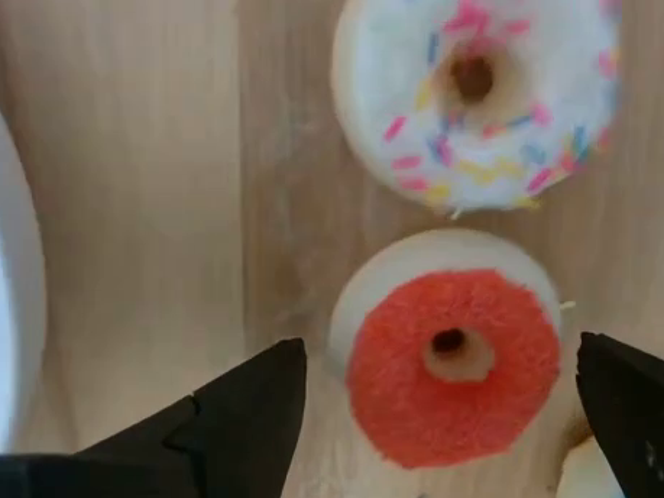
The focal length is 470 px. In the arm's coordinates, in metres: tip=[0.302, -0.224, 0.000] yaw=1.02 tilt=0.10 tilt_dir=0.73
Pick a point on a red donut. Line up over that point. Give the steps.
Red donut: at (454, 366)
Spot straight below the gripper: (437, 346)
Offset right in the image: about 0.002 m
Offset up in the image: about 0.002 m
Image right, in the arm's axes = (cos(yaw), sin(yaw)) = (cos(1.02), sin(1.02)) = (0.523, 0.852)
Image up, in the arm's axes = (-sin(yaw), cos(yaw)) = (-0.852, 0.523)
Move = offset right * image right + offset up * image up = 0.002 * (0.523, 0.852) + 0.002 * (-0.852, 0.523) = (-0.001, 0.003) m
Goal = tip + move = (0.302, -0.224) + (-0.001, 0.003) = (0.301, -0.221) m
Length of the move = sqrt((-0.001)^2 + 0.003^2) = 0.003 m
Lined up before the move (within 0.02 m)? 0.003 < 0.02, so yes
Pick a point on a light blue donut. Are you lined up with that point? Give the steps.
Light blue donut: at (596, 485)
Spot straight below the gripper: (437, 346)
Offset right in the image: about 0.042 m
Offset up in the image: about -0.039 m
Image right, in the arm's axes = (cos(yaw), sin(yaw)) = (cos(1.02), sin(1.02)) = (0.523, 0.852)
Image up, in the arm's axes = (-sin(yaw), cos(yaw)) = (-0.852, 0.523)
Move = offset right * image right + offset up * image up = 0.042 * (0.523, 0.852) + (-0.039) * (-0.852, 0.523) = (0.055, 0.015) m
Goal = tip + move = (0.302, -0.224) + (0.055, 0.015) = (0.357, -0.209) m
Length of the move = sqrt(0.055^2 + 0.015^2) = 0.057 m
Lined up (within 0.02 m)? 0.057 >= 0.02, so no
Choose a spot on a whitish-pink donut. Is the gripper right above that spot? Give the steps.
Whitish-pink donut: at (475, 99)
Spot straight below the gripper: (437, 346)
Offset right in the image: about 0.005 m
Offset up in the image: about 0.055 m
Image right, in the arm's axes = (cos(yaw), sin(yaw)) = (cos(1.02), sin(1.02)) = (0.523, 0.852)
Image up, in the arm's axes = (-sin(yaw), cos(yaw)) = (-0.852, 0.523)
Move = offset right * image right + offset up * image up = 0.005 * (0.523, 0.852) + 0.055 * (-0.852, 0.523) = (-0.044, 0.033) m
Goal = tip + move = (0.302, -0.224) + (-0.044, 0.033) = (0.258, -0.191) m
Length of the move = sqrt((-0.044)^2 + 0.033^2) = 0.055 m
Lined up (within 0.02 m)? 0.055 >= 0.02, so no
